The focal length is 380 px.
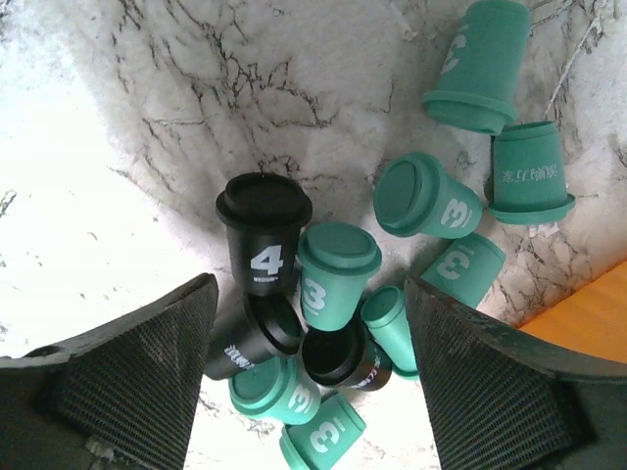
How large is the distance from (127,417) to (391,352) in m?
0.136

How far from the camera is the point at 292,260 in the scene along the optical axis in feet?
0.506

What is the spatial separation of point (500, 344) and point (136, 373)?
3.09 inches

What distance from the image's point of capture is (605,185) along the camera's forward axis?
0.703ft

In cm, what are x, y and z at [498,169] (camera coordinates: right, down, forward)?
(8.5, -3.1, 17.6)

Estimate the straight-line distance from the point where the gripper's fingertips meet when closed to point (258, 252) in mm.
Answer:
21

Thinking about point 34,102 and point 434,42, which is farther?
point 434,42

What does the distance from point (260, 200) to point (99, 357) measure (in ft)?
0.256

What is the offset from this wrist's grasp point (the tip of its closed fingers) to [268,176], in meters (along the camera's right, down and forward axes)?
(-0.011, -0.042, 0.003)

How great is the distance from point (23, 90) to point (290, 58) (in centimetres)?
9.3

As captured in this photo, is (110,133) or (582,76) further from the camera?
(582,76)

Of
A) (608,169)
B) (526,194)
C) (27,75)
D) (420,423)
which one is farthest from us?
(420,423)

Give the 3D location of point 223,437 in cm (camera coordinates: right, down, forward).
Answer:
(-5.1, 11.4, 21.6)

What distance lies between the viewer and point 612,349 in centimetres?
19.3

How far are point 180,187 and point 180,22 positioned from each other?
5.9 cm

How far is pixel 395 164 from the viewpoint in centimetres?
16.2

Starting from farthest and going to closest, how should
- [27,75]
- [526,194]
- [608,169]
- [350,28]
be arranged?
[608,169] > [526,194] > [350,28] > [27,75]

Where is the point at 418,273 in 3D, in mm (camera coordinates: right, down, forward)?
(56, 20, 205)

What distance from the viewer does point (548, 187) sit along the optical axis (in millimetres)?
165

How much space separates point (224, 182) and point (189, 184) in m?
0.014

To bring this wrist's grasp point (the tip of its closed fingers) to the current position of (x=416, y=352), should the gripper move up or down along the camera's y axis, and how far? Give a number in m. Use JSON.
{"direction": "down", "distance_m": 0.022}

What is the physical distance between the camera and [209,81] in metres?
0.141

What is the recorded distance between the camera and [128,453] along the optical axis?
0.263 feet

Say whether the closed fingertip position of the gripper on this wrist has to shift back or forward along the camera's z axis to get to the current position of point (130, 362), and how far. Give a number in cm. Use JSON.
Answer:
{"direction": "back", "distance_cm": 7.0}

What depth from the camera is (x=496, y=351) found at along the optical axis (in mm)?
77

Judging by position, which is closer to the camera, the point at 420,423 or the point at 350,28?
the point at 350,28

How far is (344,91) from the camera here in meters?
0.156
